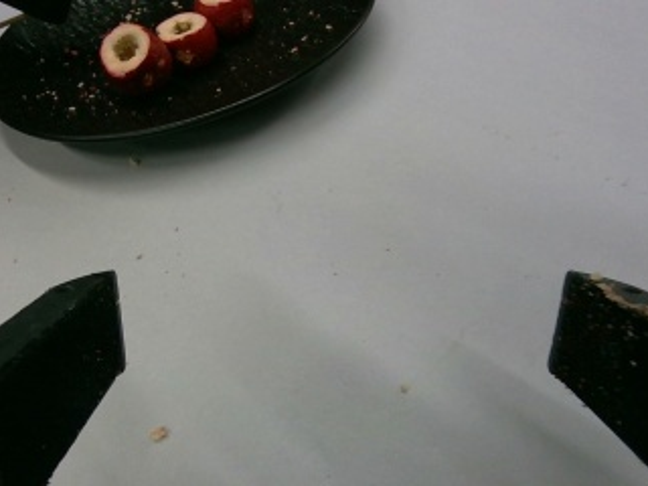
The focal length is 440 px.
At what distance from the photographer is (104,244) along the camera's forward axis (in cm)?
16.4

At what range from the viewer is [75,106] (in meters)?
0.20

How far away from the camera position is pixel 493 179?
0.16m

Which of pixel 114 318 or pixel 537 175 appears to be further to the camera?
pixel 537 175

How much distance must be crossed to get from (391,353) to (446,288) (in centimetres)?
2.7

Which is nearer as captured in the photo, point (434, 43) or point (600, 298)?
point (600, 298)

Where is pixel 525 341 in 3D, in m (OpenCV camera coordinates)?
(0.055, 0.027, 0.125)

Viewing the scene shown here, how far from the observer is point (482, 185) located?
6.32 inches

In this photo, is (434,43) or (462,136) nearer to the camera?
(462,136)

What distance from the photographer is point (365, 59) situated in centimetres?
21.8

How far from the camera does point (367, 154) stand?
6.95 inches

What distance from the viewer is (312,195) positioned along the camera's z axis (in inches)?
6.58

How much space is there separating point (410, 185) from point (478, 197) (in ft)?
0.08

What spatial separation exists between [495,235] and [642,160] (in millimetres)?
61

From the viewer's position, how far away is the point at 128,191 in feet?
0.59

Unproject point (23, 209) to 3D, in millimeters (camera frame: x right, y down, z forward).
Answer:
(-130, -14, 181)

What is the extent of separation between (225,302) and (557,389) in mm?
97
